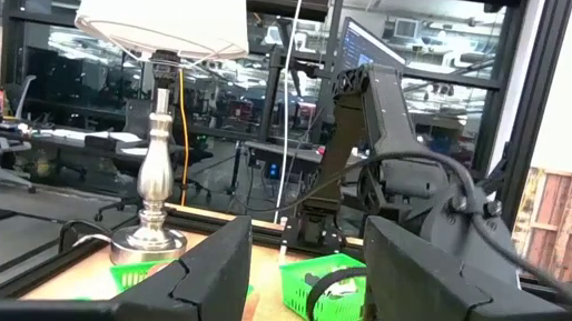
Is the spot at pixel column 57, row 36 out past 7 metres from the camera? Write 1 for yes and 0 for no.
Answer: 0
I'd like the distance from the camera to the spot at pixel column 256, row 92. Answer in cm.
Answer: 352.7 centimetres
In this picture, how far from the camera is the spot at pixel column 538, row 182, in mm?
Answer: 3145 millimetres
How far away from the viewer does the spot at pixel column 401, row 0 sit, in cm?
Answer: 352.7 centimetres
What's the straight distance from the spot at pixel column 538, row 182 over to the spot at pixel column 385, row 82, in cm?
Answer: 338.3 centimetres
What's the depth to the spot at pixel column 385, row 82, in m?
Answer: 0.463 metres
